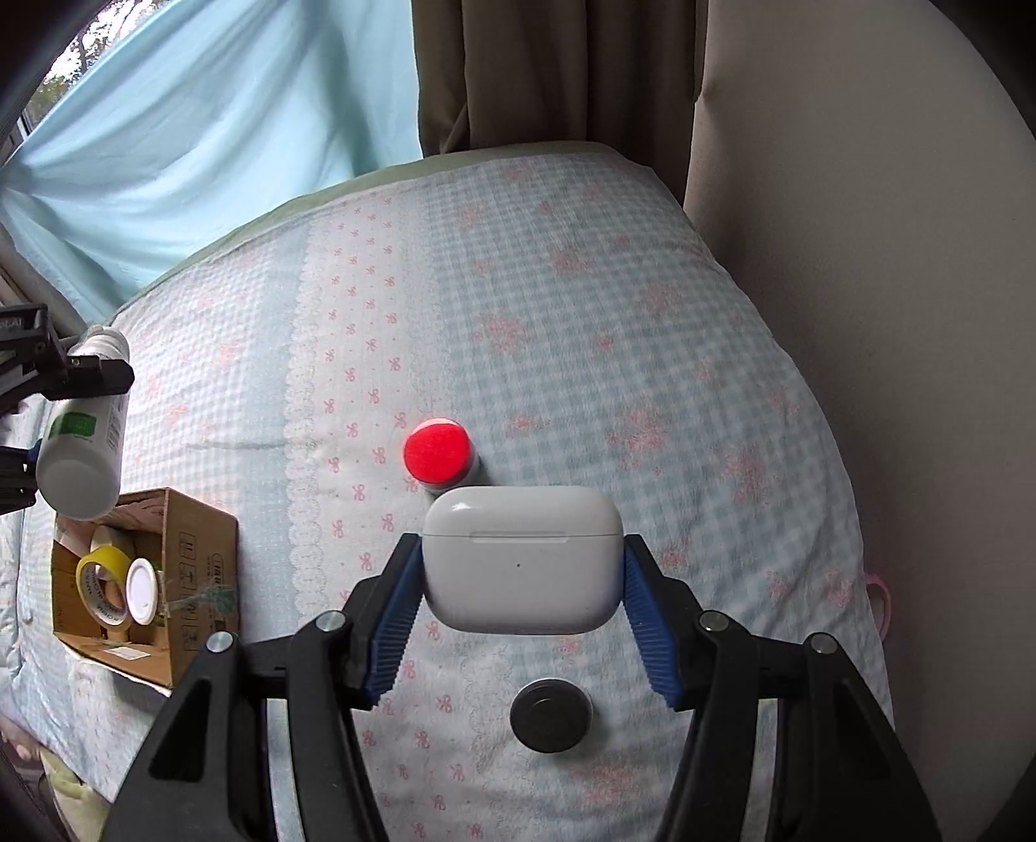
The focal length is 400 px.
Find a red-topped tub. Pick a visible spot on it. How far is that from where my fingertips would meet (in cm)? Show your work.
Where the fingertips would meet: pixel (522, 551), depth: about 12.9 cm
Red-topped tub: pixel (439, 453), depth: about 28.8 cm
Ahead = object depth - fingertip depth = 28.8 - 12.9 = 15.9 cm
Right of the fingertips: about -5.9 cm
Down from the fingertips: about -2.8 cm
Distance = sqrt(ahead^2 + right^2 + down^2) = sqrt(15.9^2 + (-5.9)^2 + (-2.8)^2) = 17.2 cm
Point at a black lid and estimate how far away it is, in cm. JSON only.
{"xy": [550, 712], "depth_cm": 20.6}
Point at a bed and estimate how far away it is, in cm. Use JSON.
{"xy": [583, 271], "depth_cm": 39.4}
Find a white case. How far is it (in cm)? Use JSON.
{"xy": [521, 561], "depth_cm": 10.1}
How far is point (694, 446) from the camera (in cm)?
31.0
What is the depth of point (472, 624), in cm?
10.2
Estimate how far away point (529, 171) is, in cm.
47.6
